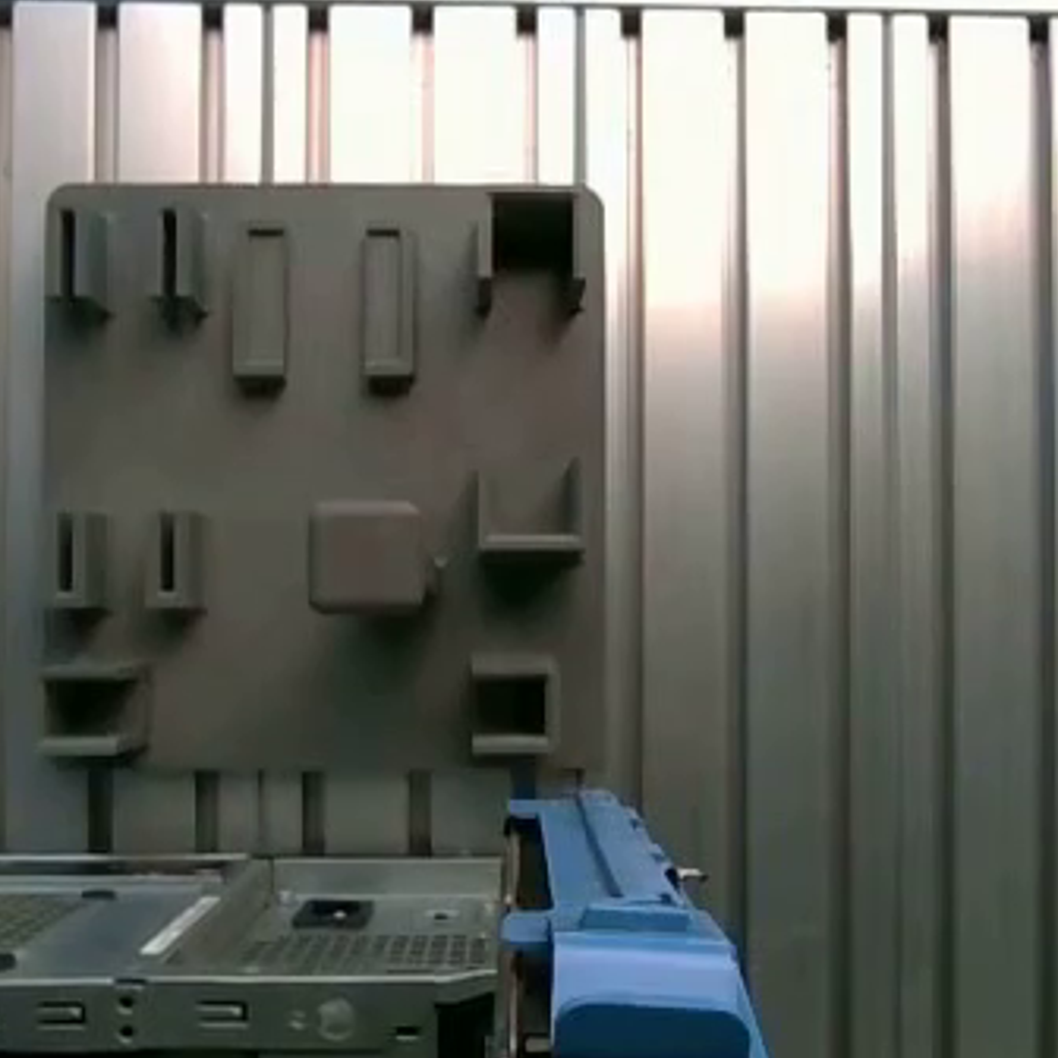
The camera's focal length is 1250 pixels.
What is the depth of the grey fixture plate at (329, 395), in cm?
46.0
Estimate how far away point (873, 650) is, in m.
0.473
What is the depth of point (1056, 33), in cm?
47.7
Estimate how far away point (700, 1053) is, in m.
0.108
